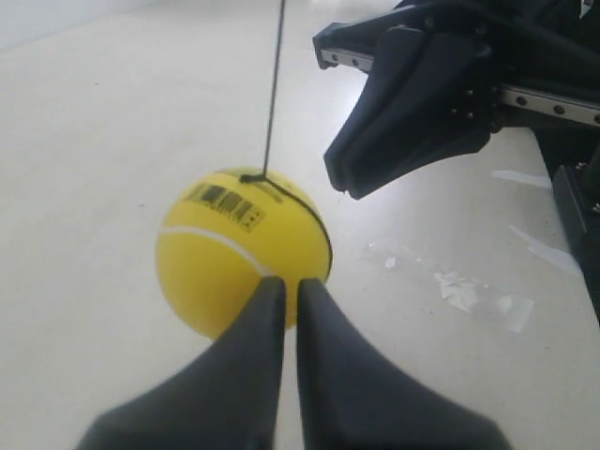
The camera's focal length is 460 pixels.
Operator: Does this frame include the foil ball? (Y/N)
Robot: N
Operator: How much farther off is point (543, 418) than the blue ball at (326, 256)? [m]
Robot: I don't see a blue ball.
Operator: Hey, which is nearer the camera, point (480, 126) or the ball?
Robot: Comparing point (480, 126) with the ball, the nearer to the camera is the ball.
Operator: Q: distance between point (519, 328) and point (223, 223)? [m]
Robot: In the real scene, point (519, 328) and point (223, 223) are separated by 0.250 m, point to point.
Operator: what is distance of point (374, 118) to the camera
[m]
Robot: From the viewpoint of this photo, point (374, 118) is 0.170 m away.
